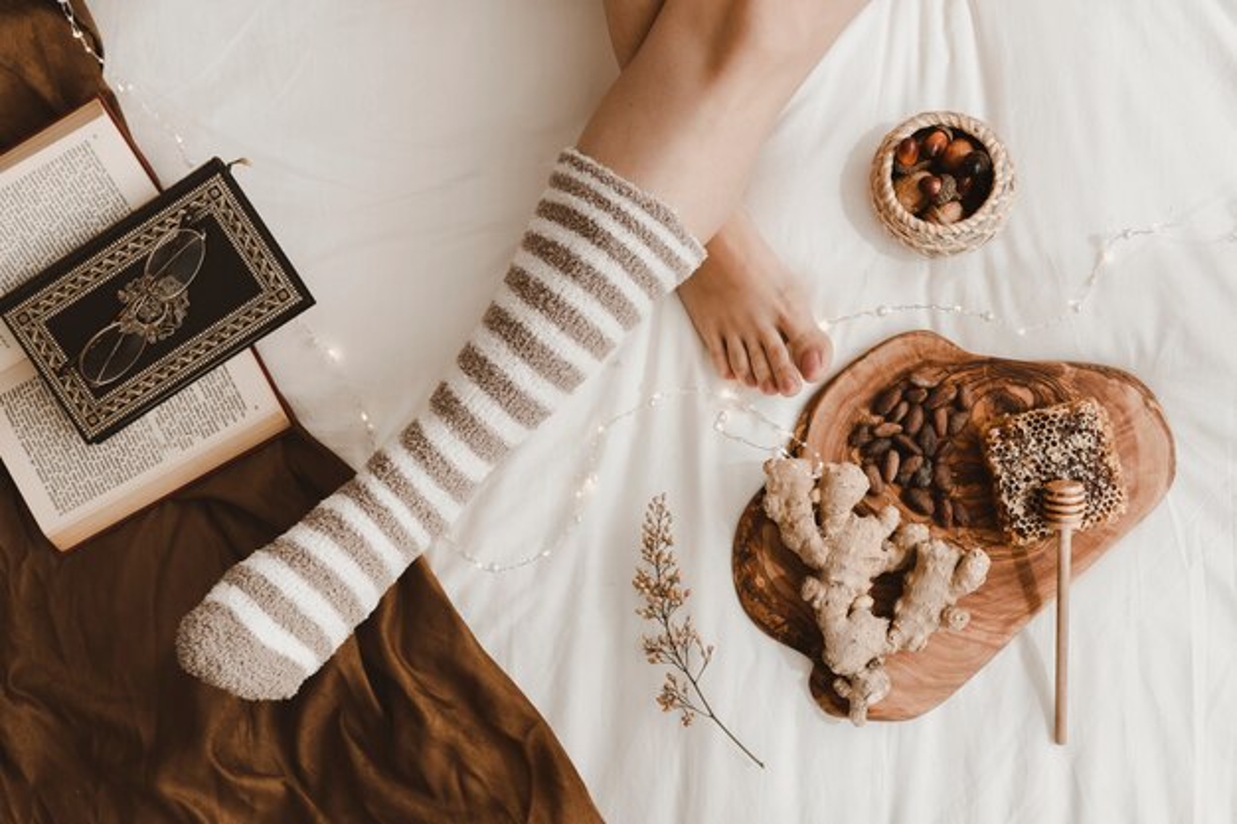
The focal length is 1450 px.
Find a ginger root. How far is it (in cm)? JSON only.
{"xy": [858, 568], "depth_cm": 91.2}
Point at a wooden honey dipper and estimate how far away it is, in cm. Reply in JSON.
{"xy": [1064, 524], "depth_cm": 89.6}
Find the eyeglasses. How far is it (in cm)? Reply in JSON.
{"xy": [147, 309], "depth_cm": 94.2}
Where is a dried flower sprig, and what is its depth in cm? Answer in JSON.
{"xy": [670, 627], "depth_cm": 95.2}
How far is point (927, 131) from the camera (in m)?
0.943
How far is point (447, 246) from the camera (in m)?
0.987
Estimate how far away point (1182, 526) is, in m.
0.941
